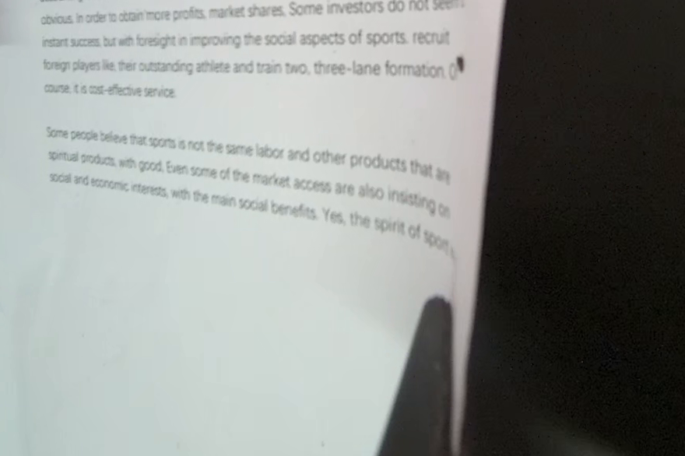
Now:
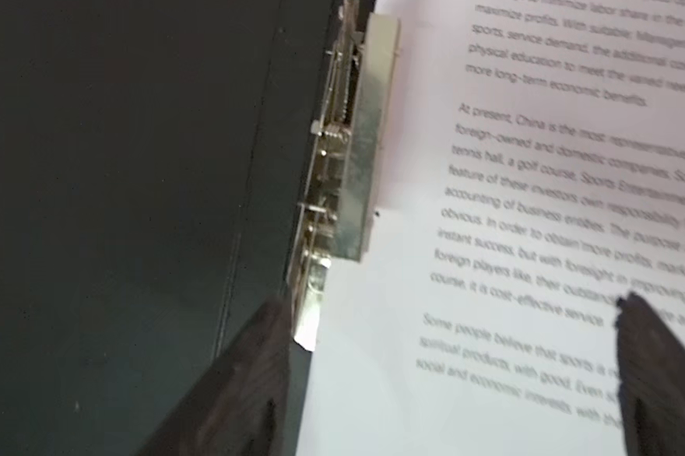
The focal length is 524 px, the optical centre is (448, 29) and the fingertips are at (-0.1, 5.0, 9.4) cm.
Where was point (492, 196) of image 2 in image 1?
out of view
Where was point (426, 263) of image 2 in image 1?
[39, 76]
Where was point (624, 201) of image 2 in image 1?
out of view
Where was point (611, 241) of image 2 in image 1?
[169, 2]
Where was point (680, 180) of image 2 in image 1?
out of view
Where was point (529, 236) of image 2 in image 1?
[108, 22]
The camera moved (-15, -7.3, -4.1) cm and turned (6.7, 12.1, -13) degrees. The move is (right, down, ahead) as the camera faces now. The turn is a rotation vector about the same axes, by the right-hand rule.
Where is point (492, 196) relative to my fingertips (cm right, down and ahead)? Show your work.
Same point in image 1: out of view, so can't triangulate
Estimated depth ≈ 17.0 cm
Right of the camera ≈ 1.4 cm
Down from the camera ≈ 5.1 cm
From the fingertips = (right, down, depth) - fingertips = (1.4, 5.1, 17.0) - (-0.1, 5.0, 9.4) = (1.5, 0.1, 7.6) cm
Between the fingers? no
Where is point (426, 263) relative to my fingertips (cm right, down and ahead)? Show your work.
Same point in image 1: (39, 76)
Lens distortion: small
Without the rotation = (39, 76) rotated by (-6.7, -12.1, 13) degrees = (-190, 25)
Parallax in x = -190 - 426 = -616 px
Pixels from centre = -190 - 448 = -638 px
Depth = (focal length · move right - pixels from centre · move ahead) / parallax = (524 · (-15) - (-638) · (-4.1)) / (-616) = (-7860 - 2615.8) / (-616) = -10475.8 / (-616) = 17.0 cm
Right of the camera ≈ -0.7 cm
Down from the camera ≈ 7.1 cm
From the fingertips = (right, down, depth) - fingertips = (-0.7, 7.1, 17.0) - (-0.1, 5.0, 9.4) = (-0.6, 2.1, 7.6) cm
Between the fingers? no
